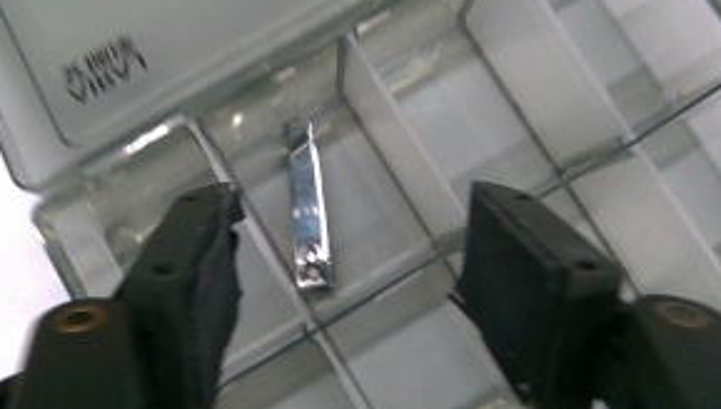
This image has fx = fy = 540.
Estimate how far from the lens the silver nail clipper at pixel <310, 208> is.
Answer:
17.8 cm, roughly.
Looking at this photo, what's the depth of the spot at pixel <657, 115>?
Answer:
The spot at pixel <657, 115> sits about 19.1 cm away.
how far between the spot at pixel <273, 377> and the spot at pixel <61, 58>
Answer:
Around 12.1 cm.
